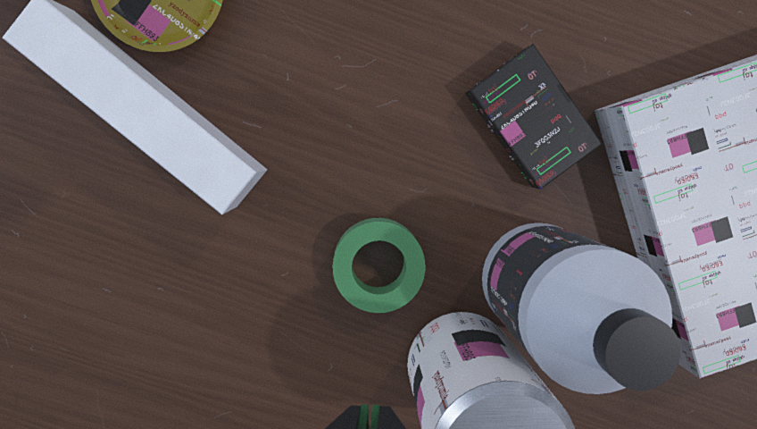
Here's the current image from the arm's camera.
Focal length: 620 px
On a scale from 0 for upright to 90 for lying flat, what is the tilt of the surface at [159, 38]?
50°.
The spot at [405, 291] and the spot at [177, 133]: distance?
15.5 centimeters.
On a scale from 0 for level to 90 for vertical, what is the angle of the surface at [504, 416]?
0°.
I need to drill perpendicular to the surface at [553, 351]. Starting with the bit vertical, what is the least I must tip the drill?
53°.
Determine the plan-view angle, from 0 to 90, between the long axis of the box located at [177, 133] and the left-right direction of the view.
40°.
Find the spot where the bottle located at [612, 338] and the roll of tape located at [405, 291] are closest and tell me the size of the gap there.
3.8 centimeters.
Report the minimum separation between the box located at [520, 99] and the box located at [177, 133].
12.7 centimeters.
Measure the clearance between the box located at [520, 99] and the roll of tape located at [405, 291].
7.5 centimeters.
